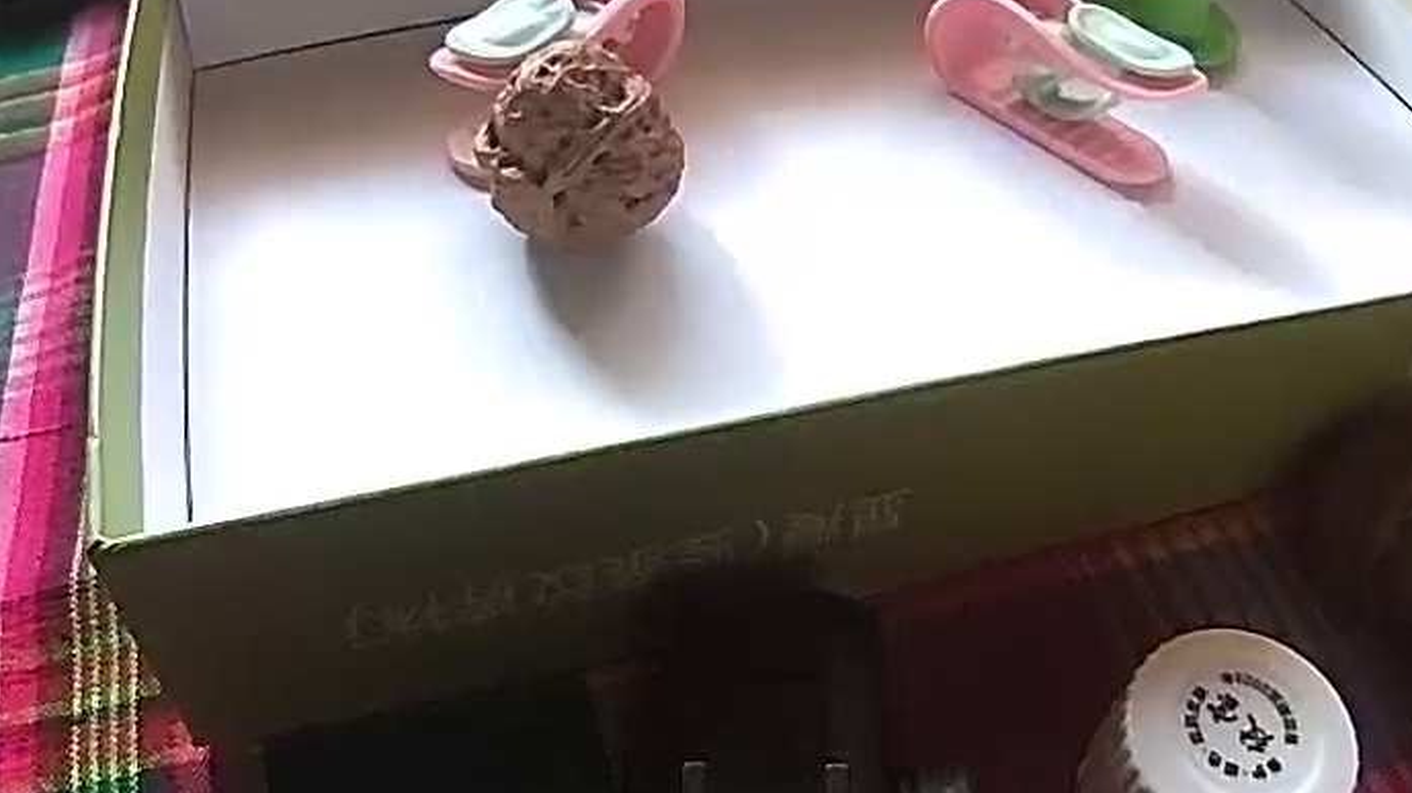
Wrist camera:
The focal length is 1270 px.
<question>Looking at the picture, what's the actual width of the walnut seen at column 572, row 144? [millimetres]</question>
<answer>Probably around 28 millimetres.</answer>
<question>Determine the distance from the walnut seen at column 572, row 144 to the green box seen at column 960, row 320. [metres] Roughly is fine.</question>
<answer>Around 0.06 metres, point to point.</answer>
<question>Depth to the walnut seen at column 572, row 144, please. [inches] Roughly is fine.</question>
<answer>6 inches from the camera.</answer>
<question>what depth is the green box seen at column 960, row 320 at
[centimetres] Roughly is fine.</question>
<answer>18 centimetres, roughly.</answer>
